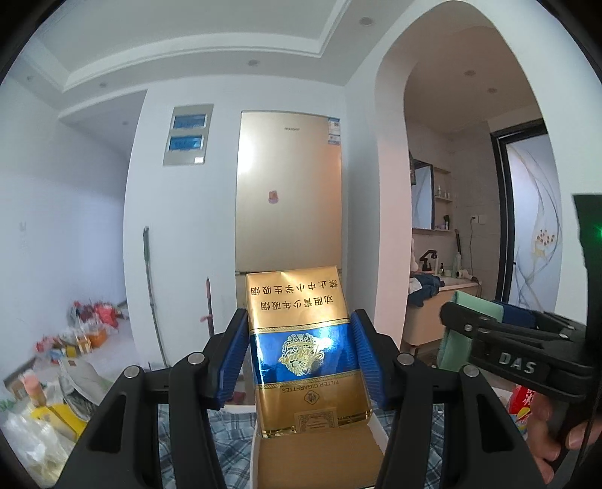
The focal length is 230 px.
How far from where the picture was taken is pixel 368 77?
1.224m

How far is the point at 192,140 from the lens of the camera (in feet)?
4.646

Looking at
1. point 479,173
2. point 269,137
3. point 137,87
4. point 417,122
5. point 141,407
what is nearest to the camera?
point 141,407

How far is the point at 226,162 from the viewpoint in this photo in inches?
58.68

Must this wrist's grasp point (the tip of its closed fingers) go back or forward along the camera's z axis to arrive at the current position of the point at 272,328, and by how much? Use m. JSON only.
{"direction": "back", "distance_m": 0.027}

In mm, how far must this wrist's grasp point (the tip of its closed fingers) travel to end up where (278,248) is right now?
967

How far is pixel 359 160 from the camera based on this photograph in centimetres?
149.2

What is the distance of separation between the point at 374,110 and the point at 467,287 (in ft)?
4.776

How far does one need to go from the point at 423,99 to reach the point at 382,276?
153.6 centimetres

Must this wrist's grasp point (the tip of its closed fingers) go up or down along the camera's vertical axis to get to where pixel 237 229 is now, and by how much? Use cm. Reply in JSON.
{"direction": "up", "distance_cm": 14.9}

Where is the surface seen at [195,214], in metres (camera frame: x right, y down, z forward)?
(-0.734, -0.275, 1.474)

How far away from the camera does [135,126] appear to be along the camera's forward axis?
75.29 inches

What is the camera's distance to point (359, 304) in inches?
59.71

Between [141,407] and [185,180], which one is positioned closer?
[141,407]

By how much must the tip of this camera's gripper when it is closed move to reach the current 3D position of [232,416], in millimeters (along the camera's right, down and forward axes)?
(-152, 331, 277)

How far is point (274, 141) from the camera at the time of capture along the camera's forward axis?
41.20 inches

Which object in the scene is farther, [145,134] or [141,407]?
[145,134]

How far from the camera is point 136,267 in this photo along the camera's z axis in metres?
1.400

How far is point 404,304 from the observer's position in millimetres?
1350

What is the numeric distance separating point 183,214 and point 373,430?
159.9cm

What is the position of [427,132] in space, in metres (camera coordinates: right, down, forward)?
(1.240, -1.189, 1.796)

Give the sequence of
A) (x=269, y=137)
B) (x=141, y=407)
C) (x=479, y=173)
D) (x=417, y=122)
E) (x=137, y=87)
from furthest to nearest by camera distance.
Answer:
1. (x=417, y=122)
2. (x=479, y=173)
3. (x=137, y=87)
4. (x=269, y=137)
5. (x=141, y=407)

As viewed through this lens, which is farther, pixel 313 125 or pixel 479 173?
pixel 479 173

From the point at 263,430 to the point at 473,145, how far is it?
8.337ft

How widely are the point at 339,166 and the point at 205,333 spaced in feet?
4.740

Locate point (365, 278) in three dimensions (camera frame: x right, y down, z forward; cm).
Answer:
(41.6, 15.9, 144.6)

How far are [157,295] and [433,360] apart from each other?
2.457 meters
